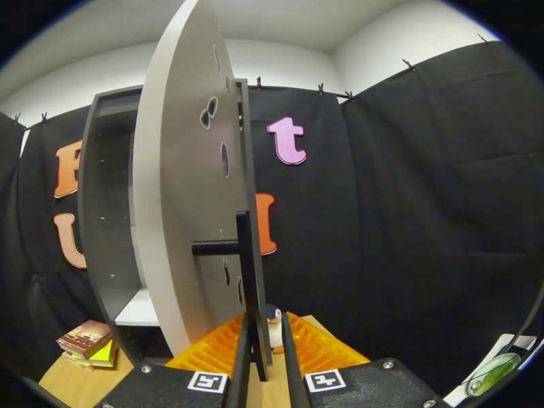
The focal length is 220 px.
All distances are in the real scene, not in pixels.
how far apart the point at 289,80 and the point at 135,295 -> 1766 millimeters.
Judge whether the point at 291,351 lies more than 40 millimeters away from the camera. -> Yes.
Which is the more faraway one, the point at 278,62 or the point at 128,147? -> The point at 278,62.
What is the distance between the camera and the point at 135,295? -> 539 millimeters.
